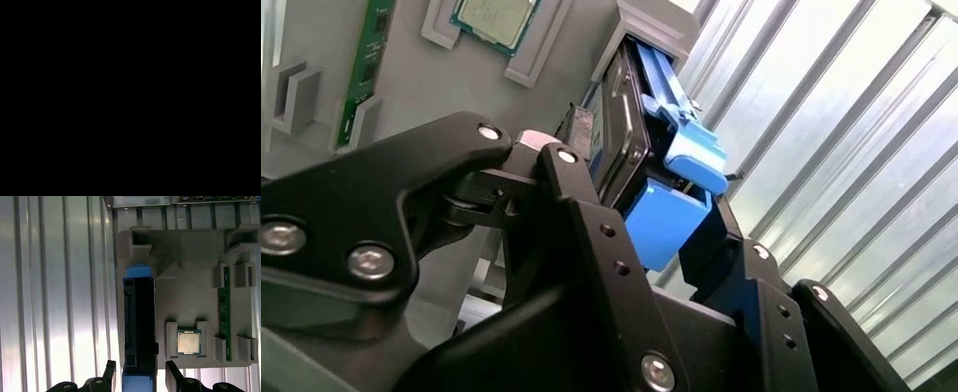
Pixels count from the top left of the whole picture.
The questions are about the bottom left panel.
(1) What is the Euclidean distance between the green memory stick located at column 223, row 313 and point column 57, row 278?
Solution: ~263 millimetres
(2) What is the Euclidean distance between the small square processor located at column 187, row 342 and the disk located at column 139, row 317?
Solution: ~165 millimetres
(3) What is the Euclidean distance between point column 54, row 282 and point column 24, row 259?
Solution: ~62 millimetres
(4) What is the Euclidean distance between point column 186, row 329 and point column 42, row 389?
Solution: ~249 millimetres
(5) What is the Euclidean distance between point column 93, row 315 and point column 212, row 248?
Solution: ~217 millimetres
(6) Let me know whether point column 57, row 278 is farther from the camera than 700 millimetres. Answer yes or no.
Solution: no
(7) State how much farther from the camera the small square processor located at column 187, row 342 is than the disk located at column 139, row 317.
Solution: ~134 millimetres
